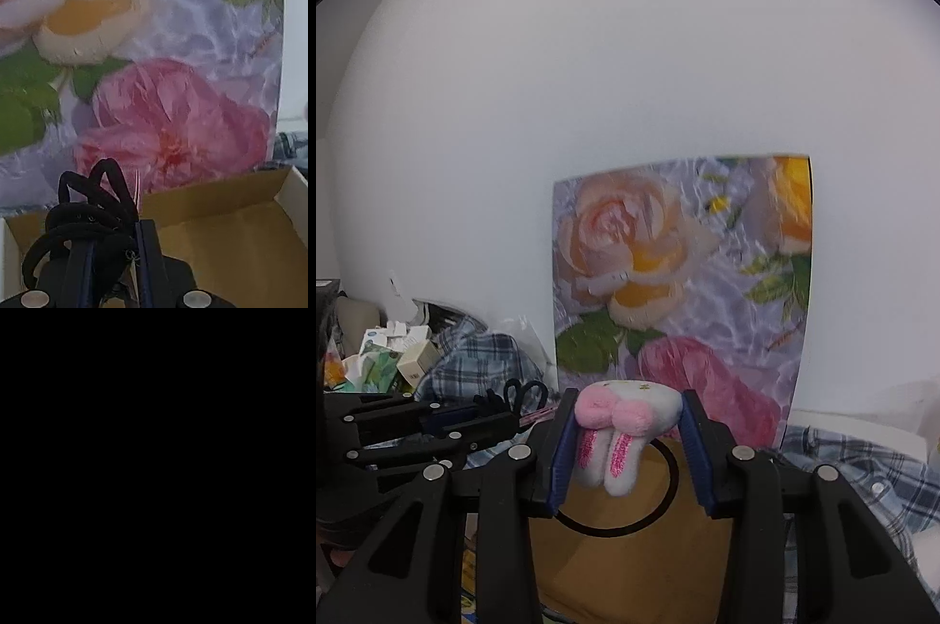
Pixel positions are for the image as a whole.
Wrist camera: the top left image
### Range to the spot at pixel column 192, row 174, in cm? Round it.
32 cm.

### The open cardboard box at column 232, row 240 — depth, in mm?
279 mm or so.

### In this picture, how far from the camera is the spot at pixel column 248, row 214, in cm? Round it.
Around 30 cm.

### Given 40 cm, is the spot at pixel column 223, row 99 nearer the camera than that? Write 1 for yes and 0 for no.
1

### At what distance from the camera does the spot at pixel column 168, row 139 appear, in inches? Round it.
About 12 in.

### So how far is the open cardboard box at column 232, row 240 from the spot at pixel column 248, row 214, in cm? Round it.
It comes to 3 cm.

